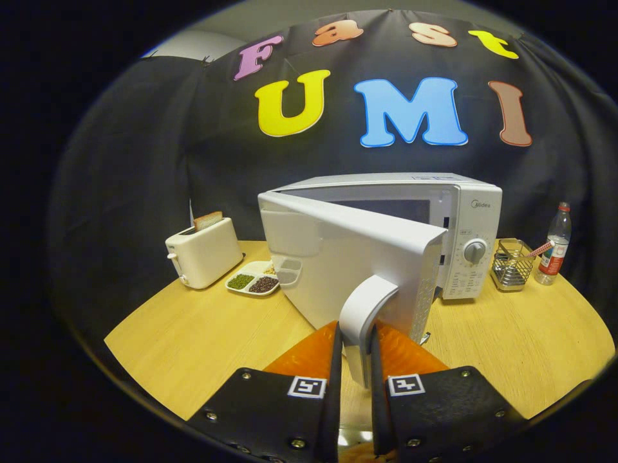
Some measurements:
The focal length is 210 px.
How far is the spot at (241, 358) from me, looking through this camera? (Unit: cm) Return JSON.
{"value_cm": 28.3}

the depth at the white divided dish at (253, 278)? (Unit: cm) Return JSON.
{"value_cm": 54.5}

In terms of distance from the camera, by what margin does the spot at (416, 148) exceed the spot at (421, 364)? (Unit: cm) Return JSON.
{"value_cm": 46.1}

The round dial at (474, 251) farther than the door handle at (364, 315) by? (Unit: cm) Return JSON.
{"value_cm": 13.3}

